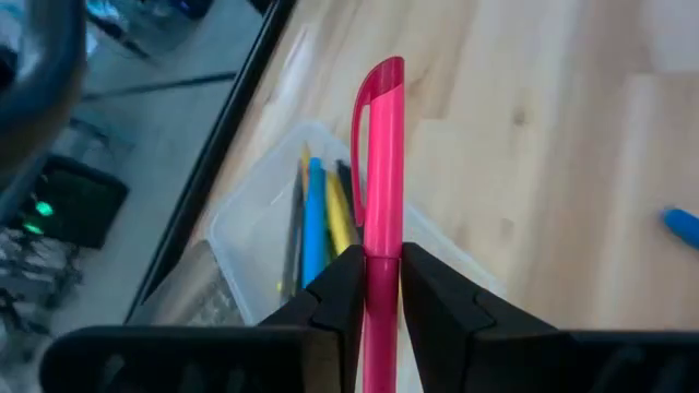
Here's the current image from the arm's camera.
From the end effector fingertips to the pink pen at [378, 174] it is 1 inch.
